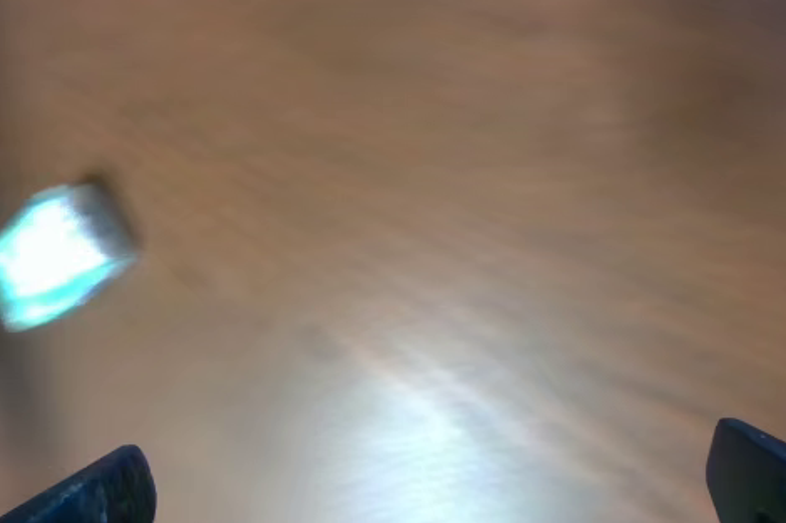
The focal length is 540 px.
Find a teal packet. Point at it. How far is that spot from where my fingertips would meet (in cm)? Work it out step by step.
Where the fingertips would meet: pixel (415, 482), depth ≈ 9.5 cm
Teal packet: pixel (59, 253), depth ≈ 30.1 cm
Ahead = object depth - fingertip depth = 30.1 - 9.5 = 20.6 cm
Right of the fingertips ≈ -20.0 cm
Down from the fingertips ≈ -5.2 cm
Straight-line distance = sqrt(ahead^2 + right^2 + down^2) = sqrt(20.6^2 + (-20.0)^2 + (-5.2)^2) = 29.2 cm
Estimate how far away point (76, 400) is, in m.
0.356
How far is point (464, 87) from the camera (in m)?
0.234
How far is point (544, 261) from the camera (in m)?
0.230
